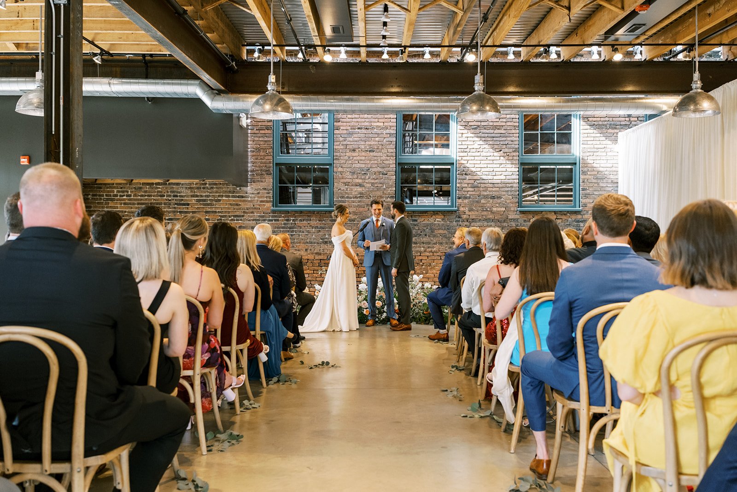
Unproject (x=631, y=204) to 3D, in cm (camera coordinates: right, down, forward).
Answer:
(117, -19, 268)

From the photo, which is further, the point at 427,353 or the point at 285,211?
the point at 285,211

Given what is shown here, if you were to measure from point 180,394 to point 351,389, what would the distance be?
1668 mm

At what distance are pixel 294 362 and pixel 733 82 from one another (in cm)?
611

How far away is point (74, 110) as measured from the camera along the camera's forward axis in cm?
397

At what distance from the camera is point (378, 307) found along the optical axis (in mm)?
8461

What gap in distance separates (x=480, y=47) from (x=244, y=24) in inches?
109

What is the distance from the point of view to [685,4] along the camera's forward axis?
6.02 m

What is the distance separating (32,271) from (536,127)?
9735 mm

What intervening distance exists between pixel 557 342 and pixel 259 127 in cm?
847

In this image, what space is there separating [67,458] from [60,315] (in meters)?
0.48

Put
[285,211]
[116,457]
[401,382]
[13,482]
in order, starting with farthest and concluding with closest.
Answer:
1. [285,211]
2. [401,382]
3. [116,457]
4. [13,482]

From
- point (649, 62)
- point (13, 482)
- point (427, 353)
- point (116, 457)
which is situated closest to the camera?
point (13, 482)

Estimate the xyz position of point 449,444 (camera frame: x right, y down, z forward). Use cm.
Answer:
(49, 118, 359)

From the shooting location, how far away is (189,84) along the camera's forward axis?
7.71 meters

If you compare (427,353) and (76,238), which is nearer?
(76,238)

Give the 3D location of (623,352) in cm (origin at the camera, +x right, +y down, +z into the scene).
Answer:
(77, 32, 182)

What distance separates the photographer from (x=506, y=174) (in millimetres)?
10398

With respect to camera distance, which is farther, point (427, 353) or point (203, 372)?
point (427, 353)

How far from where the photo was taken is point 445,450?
349 cm

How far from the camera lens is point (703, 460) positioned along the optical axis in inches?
69.8

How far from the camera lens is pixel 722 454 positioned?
5.16ft

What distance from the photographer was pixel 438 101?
7.82m
